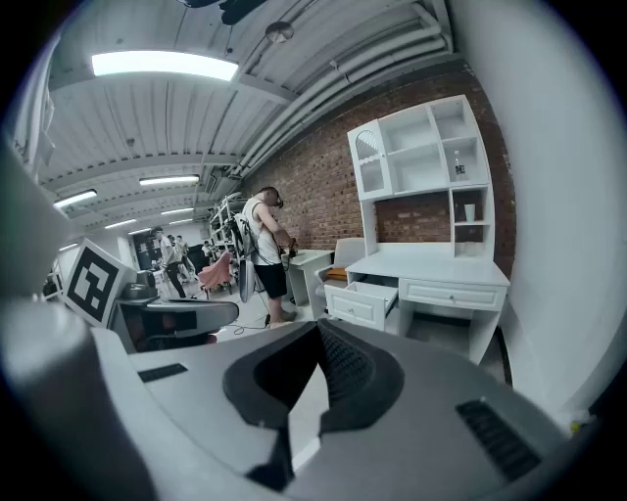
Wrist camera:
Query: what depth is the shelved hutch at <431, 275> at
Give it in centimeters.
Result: 70.7 cm
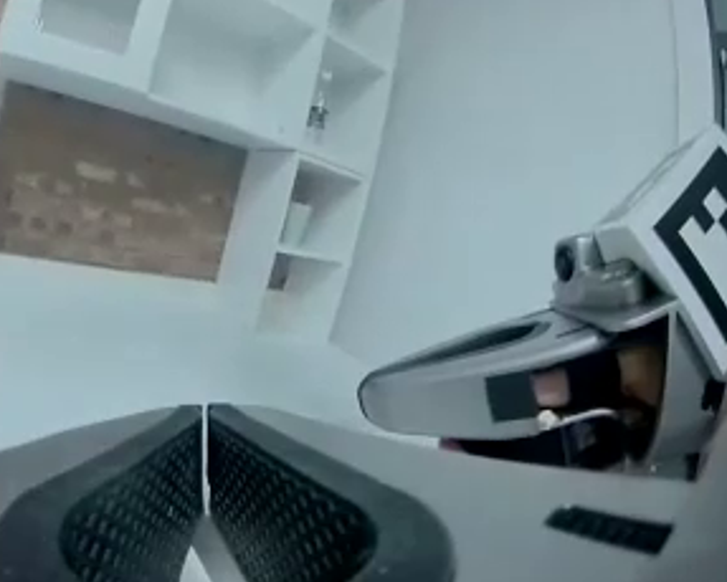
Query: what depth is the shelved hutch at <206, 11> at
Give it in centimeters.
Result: 76.3 cm
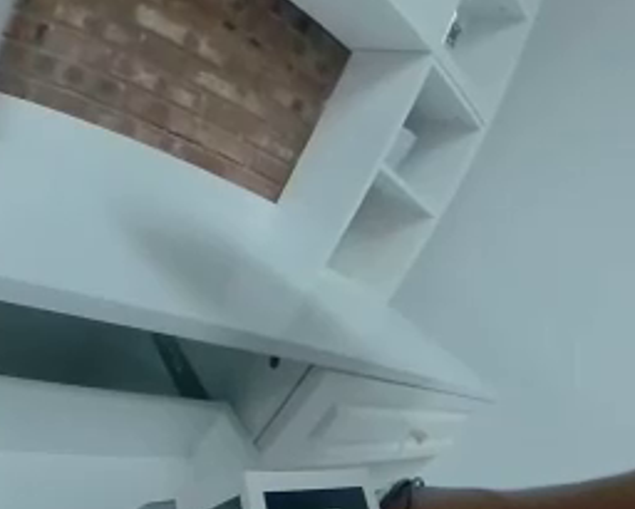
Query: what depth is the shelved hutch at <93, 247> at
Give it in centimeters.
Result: 25.1 cm
